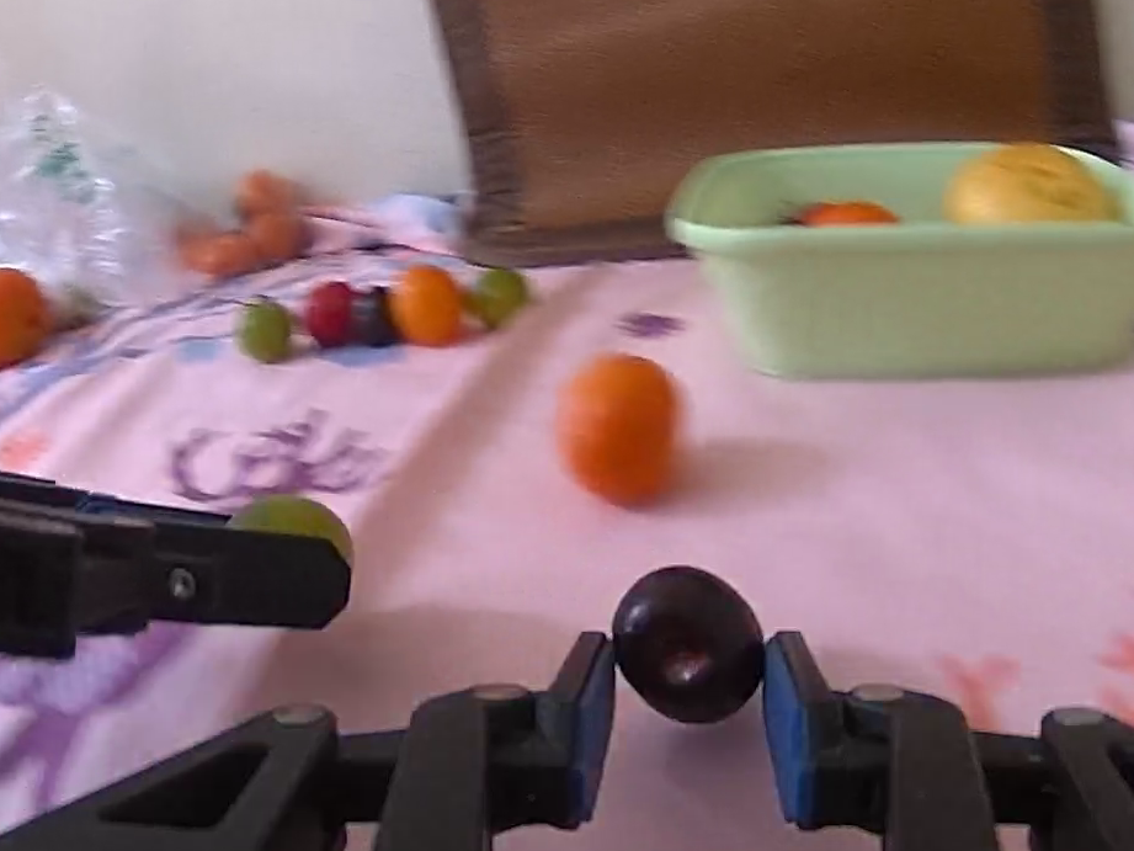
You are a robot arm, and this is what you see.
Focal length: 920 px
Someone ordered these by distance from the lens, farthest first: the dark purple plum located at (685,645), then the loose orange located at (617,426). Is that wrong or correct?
wrong
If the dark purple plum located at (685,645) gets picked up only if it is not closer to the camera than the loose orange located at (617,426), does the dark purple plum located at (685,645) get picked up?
no
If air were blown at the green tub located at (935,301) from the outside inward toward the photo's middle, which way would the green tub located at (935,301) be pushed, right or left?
left
